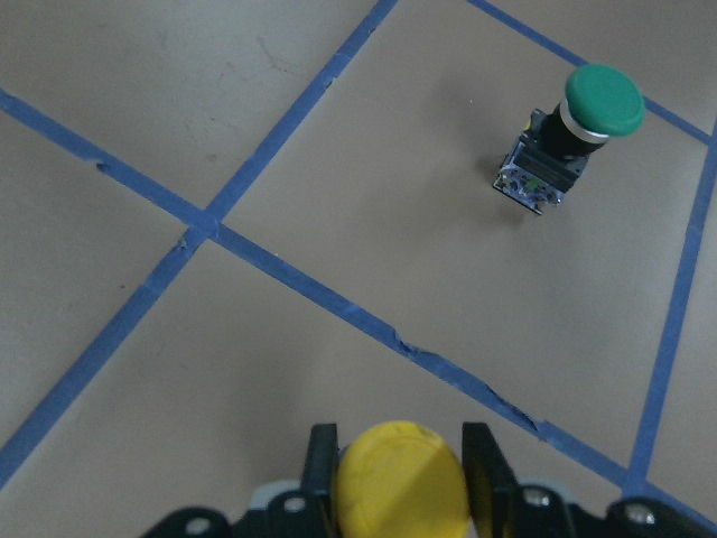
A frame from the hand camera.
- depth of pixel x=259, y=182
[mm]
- Depth: 266 mm.
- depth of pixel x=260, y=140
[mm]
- Depth: 276 mm.
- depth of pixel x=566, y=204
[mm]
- Depth: 301 mm.
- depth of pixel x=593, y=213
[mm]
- Depth: 303 mm.
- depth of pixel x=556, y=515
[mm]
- Depth: 107 mm.
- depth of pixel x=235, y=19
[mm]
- Depth: 304 mm.
